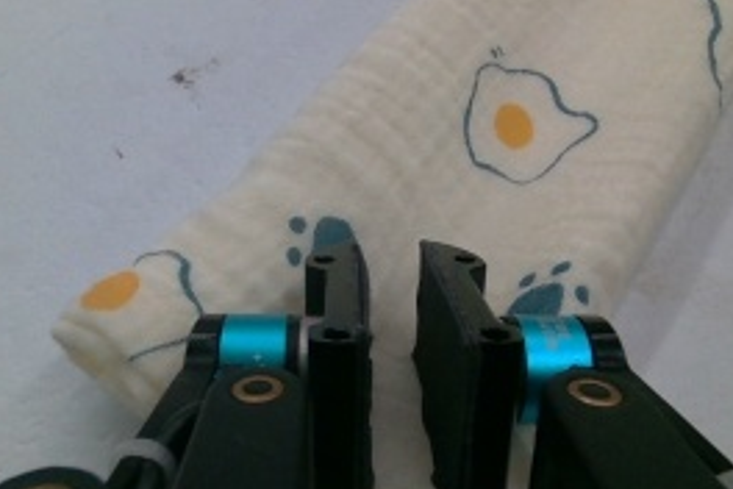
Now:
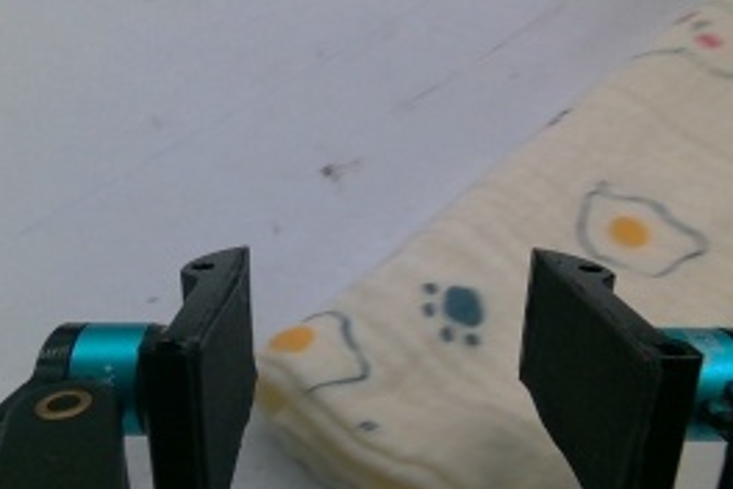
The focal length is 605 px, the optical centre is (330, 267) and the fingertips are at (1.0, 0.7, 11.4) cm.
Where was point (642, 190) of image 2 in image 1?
[539, 59]
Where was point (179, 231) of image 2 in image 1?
[5, 176]
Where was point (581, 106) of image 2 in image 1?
out of view
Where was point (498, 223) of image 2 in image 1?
[375, 116]
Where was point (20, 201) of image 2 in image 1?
out of view
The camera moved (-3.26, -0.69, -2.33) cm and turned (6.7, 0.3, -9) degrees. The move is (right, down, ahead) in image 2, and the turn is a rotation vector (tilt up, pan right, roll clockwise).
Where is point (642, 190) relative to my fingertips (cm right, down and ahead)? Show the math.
Match in image 1: (539, 59)
Lens distortion: small
Corrected for the turn = (539, 59) rotated by (-6.7, -0.3, 9) degrees = (553, 169)
Parallax in x = 553 - 642 = -89 px
Pixels from centre = 553 - 330 = 223 px
Depth = (focal length · move right - pixels from centre · move ahead) / parallax = (605 · (-3.26) - 223 · (-2.33)) / (-89) = (-1972.3 - (-519.59)) / (-89) = -1452.71 / (-89) = 16.3 cm
Right of the camera = (x - centre x) · depth / focal length = (642 - 330) · 16.3 / 605 = 8.4 cm
Down from the camera = (y - centre y) · depth / focal length = (190 - 267) · 16.3 / 605 = -2.1 cm
Offset = (right, down, depth) - fingertips = (8.4, -2.1, 16.3) - (1.0, 0.7, 11.4) = (7.4, -2.8, 4.9) cm
If I closed now, would that point be between the fingertips? no
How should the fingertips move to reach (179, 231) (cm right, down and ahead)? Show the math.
Match in image 1: (5, 176)
Lens distortion: small
Corrected for the turn = (5, 176) rotated by (-6.7, -0.3, 9) degrees = (18, 198)
Parallax in x = 18 - 179 = -161 px
Pixels from centre = 18 - 330 = -312 px
Depth = (focal length · move right - pixels from centre · move ahead) / parallax = (605 · (-3.26) - (-312) · (-2.33)) / (-161) = (-1972.3 - 726.96) / (-161) = -2699.26 / (-161) = 16.8 cm
Right of the camera = (x - centre x) · depth / focal length = (179 - 330) · 16.8 / 605 = -4.2 cm
Down from the camera = (y - centre y) · depth / focal length = (231 - 267) · 16.8 / 605 = -1.0 cm
Offset = (right, down, depth) - fingertips = (-4.2, -1.0, 16.8) - (1.0, 0.7, 11.4) = (-5.2, -1.7, 5.4) cm
If I closed now, would that point be between the fingertips? no
